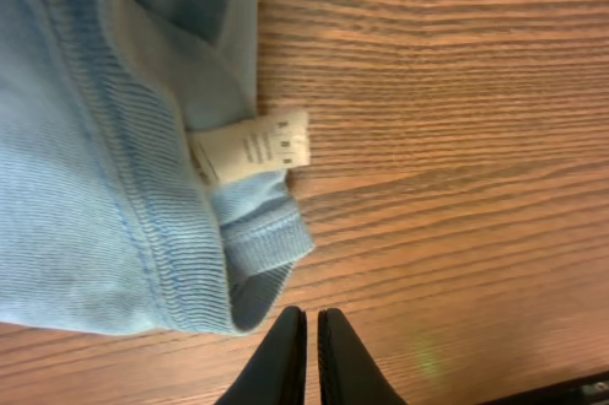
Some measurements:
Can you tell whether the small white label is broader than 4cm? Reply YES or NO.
NO
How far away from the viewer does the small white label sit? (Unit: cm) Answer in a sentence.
The depth of the small white label is 12.6cm.
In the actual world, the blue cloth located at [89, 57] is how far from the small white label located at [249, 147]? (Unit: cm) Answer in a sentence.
A string stretched from the blue cloth located at [89, 57] to the small white label located at [249, 147] would measure 5.0cm.
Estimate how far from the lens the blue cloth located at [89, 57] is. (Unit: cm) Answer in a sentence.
The camera sees the blue cloth located at [89, 57] at a depth of 9.8cm.
